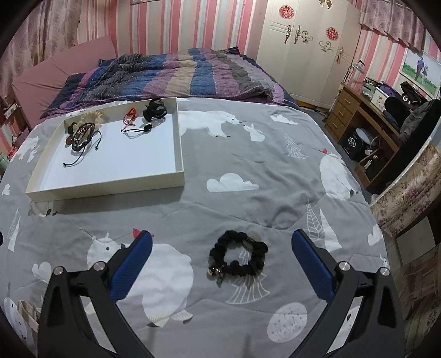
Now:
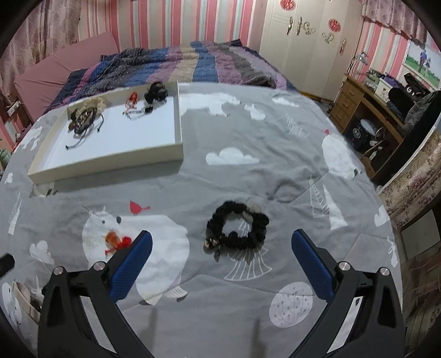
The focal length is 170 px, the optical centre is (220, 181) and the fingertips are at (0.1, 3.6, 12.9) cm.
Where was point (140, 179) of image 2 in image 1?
[142, 206]
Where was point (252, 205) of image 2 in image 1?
[252, 234]
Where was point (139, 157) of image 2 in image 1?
[140, 184]
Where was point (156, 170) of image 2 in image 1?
[158, 197]
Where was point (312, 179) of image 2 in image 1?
[309, 203]
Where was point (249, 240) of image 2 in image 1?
[249, 268]
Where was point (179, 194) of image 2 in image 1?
[181, 223]
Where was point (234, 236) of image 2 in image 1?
[235, 265]
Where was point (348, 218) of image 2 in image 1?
[342, 240]
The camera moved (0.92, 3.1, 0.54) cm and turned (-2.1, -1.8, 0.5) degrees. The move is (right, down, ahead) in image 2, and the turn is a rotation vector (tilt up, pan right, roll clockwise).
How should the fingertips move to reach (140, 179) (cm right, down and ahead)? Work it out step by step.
Same point in image 1: (142, 206)
Lens distortion: too large to triangulate
Depth by eye ≈ 22.2 cm
Right of the camera ≈ -11.3 cm
Down from the camera ≈ -0.2 cm
From the fingertips = (right, down, depth) - fingertips = (-11.3, -0.2, 22.2) - (0.1, 3.6, 12.9) = (-11.4, -3.8, 9.3) cm
Would the fingertips close on that exact spot? no
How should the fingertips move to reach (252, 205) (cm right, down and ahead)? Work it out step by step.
Same point in image 1: (252, 234)
Lens distortion: too large to triangulate
Depth by eye ≈ 21.5 cm
Right of the camera ≈ 4.1 cm
Down from the camera ≈ 3.2 cm
From the fingertips = (right, down, depth) - fingertips = (4.1, 3.2, 21.5) - (0.1, 3.6, 12.9) = (4.0, -0.4, 8.6) cm
Would the fingertips close on that exact spot? no
